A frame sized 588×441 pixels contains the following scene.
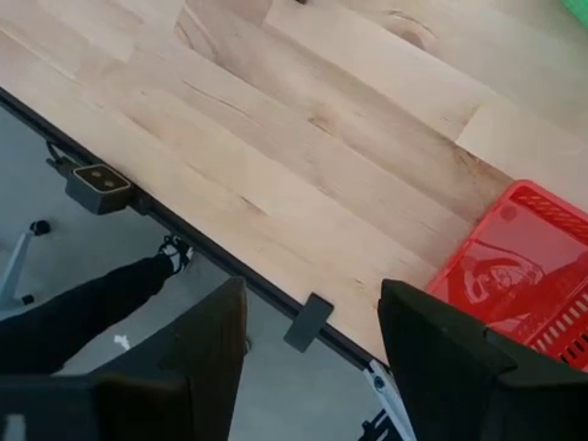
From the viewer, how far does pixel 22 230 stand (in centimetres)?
163.3

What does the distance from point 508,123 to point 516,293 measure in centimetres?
13.5

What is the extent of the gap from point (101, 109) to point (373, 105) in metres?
0.280

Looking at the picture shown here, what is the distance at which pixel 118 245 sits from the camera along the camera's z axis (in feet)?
4.893

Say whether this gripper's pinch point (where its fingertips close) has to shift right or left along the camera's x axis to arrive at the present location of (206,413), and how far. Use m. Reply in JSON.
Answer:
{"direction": "left", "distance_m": 0.021}

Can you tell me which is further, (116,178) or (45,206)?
(45,206)

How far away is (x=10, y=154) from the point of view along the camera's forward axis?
156.5 centimetres

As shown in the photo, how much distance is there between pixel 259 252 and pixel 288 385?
1.135m

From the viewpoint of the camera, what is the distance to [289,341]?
1.275 feet

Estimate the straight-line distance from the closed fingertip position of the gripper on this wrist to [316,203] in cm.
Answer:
25.5

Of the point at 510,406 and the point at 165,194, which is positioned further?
the point at 165,194

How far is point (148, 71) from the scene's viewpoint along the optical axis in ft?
1.260

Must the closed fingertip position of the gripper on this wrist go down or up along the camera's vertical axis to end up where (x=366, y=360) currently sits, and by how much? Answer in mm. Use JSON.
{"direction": "down", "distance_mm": 114}

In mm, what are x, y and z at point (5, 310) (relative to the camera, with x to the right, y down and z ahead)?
(-1251, 390, 1652)

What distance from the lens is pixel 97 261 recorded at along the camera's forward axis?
5.051 ft

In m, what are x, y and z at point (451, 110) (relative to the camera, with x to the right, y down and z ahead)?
(0.123, -0.086, 0.316)

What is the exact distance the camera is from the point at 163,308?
4.839ft

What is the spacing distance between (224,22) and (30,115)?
0.859ft

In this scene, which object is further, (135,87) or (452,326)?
(135,87)

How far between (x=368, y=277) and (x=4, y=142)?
1.775 metres

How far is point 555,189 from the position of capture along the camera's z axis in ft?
1.007

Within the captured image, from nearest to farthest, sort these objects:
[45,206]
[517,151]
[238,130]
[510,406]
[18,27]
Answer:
1. [510,406]
2. [517,151]
3. [238,130]
4. [18,27]
5. [45,206]

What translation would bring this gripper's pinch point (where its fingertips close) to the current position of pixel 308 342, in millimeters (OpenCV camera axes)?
(7, 99, 273)

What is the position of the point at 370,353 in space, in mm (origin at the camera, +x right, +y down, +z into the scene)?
(71, 124, 373)

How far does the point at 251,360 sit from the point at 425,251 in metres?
1.196

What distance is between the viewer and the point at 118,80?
396mm

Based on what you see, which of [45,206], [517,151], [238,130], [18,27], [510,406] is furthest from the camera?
[45,206]
